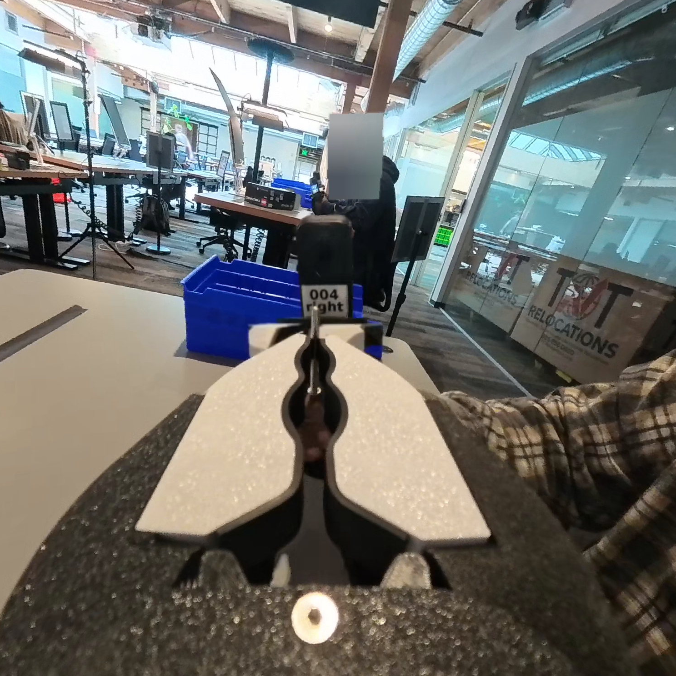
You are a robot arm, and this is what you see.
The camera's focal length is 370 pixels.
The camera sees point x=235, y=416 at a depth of 9 centimetres.
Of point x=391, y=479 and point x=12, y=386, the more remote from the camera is point x=12, y=386.
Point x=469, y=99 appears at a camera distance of 489 centimetres.
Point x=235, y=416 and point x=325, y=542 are 25 centimetres apart.
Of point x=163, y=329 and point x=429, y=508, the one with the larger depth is point x=163, y=329.
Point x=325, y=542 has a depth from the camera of 28 centimetres.
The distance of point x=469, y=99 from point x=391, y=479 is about 586 centimetres.
